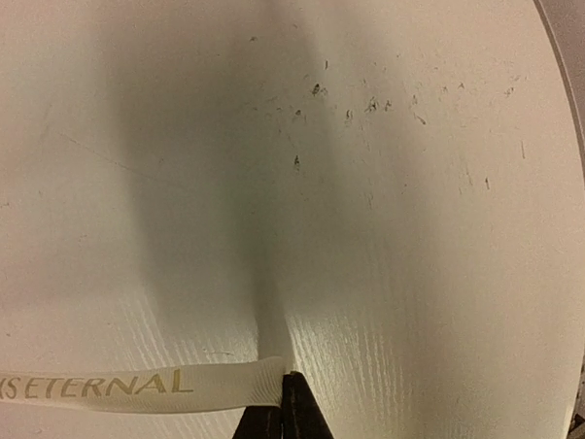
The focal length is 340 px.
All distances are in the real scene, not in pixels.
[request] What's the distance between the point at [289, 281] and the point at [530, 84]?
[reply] Going straight from the point at [289, 281] to the point at [530, 84] covers 168 millimetres.
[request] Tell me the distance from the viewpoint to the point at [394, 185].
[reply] The depth of the point at [394, 185] is 144 millimetres.
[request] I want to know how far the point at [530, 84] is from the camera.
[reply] The distance from the camera to the point at [530, 84] is 143 millimetres.
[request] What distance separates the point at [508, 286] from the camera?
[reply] The depth of the point at [508, 286] is 152 millimetres.
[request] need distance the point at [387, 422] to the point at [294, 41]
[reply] A straight line from the point at [387, 422] to the point at [294, 41] would be 198 millimetres long.
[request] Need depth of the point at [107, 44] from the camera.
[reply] The point at [107, 44] lies at roughly 130 millimetres from the camera.
